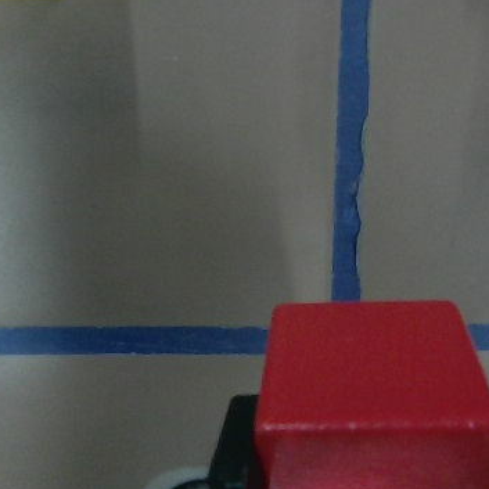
**Let me know the depth of the red block @ (378, 431).**
12.9 centimeters

